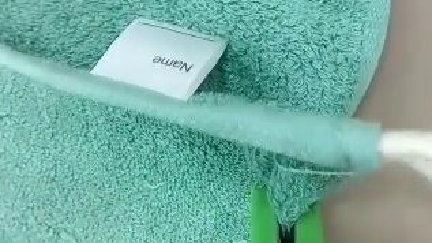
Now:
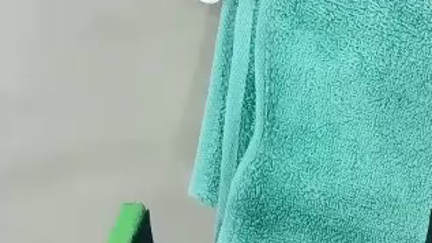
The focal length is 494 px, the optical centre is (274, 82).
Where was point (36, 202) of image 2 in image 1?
out of view
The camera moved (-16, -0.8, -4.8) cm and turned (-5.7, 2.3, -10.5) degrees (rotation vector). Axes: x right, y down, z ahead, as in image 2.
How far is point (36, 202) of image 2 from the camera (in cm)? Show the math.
Same point in image 1: out of view, so can't triangulate
Depth ≈ 29.8 cm
